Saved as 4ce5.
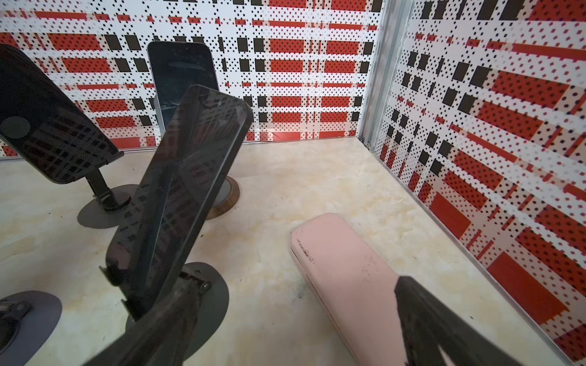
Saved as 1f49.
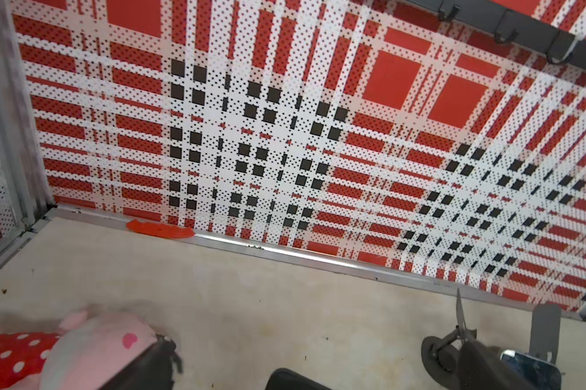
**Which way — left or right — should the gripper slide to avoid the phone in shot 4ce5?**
Right

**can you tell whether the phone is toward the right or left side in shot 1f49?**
Right

